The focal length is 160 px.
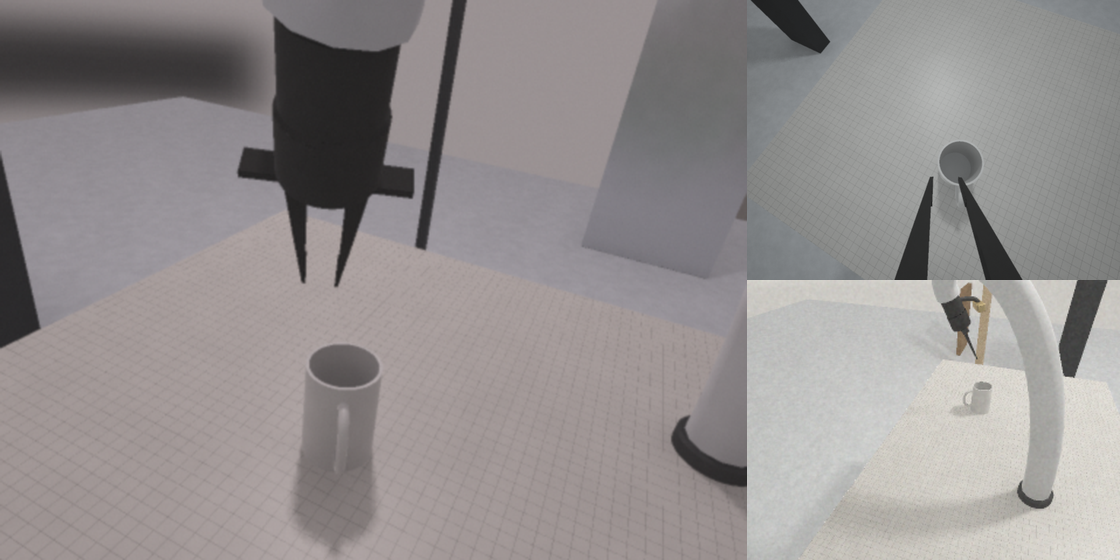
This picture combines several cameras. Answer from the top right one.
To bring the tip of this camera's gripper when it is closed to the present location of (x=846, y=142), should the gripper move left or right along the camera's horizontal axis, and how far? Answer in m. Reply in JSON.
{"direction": "left", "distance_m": 0.216}

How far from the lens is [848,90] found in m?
0.42

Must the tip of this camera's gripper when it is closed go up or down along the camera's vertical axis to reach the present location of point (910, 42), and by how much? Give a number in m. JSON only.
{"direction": "up", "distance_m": 0.306}

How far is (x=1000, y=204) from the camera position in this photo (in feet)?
1.10

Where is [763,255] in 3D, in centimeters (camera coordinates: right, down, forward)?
(-114.3, 77.2, 109.8)

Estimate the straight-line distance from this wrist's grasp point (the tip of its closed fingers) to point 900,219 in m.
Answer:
0.23

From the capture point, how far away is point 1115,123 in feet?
1.21

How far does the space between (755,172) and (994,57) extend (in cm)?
63.9

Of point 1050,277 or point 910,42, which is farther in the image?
point 910,42

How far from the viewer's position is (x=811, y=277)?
3.452 ft

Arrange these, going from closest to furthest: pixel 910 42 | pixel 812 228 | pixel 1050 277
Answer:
1. pixel 1050 277
2. pixel 812 228
3. pixel 910 42

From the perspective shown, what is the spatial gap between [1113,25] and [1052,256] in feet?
7.18

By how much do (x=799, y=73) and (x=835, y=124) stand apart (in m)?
1.54

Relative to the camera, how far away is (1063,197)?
0.34 m

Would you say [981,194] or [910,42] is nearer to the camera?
[981,194]

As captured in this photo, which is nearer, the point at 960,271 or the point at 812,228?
the point at 960,271

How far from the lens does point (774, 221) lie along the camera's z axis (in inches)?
45.24

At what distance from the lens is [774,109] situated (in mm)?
1381

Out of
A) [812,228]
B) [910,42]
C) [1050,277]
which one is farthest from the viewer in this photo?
[910,42]

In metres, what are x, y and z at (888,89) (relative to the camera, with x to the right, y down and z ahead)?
(-0.115, -0.130, 0.416)

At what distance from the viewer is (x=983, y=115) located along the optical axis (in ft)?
1.27

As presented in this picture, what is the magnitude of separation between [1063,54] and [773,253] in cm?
184.2

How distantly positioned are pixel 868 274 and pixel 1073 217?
415 mm

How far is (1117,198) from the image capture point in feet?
1.08

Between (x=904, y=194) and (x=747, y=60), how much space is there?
7.277 feet

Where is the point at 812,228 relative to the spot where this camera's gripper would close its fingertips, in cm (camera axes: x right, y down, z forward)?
(-26.1, 14.6, 18.4)

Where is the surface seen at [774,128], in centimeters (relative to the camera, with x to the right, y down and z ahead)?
(-129.5, -9.3, 133.5)
